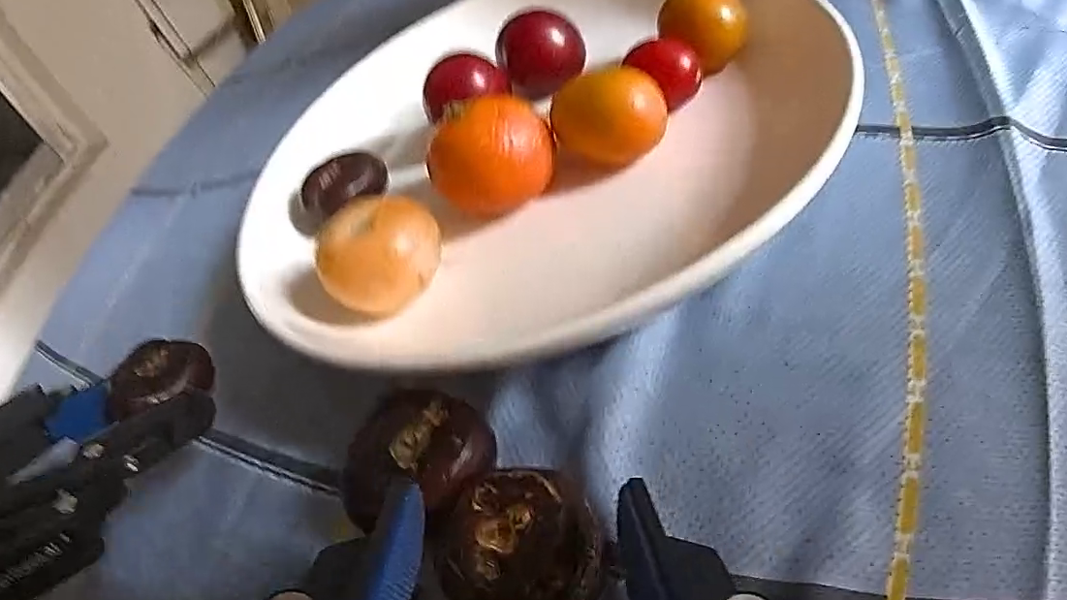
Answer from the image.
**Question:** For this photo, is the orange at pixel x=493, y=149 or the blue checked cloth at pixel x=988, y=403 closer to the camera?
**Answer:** blue checked cloth

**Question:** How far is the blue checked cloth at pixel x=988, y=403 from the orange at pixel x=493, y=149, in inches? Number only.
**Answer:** 6.6

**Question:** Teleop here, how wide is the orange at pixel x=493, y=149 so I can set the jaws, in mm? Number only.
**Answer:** 44

